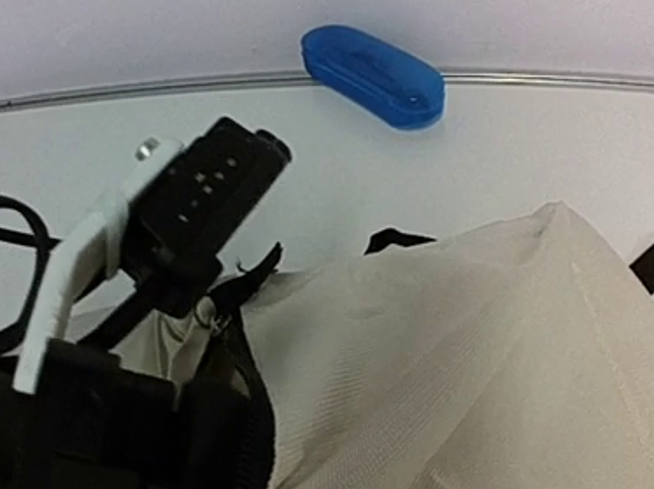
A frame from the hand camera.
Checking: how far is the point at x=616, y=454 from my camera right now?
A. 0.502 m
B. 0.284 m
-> B
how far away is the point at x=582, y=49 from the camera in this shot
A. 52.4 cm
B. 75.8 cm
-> A
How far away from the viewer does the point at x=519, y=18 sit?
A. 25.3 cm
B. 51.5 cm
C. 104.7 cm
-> B
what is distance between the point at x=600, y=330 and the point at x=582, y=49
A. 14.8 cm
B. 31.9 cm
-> B
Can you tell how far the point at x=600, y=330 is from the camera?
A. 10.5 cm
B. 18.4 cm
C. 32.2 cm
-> C
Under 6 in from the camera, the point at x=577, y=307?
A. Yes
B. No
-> B
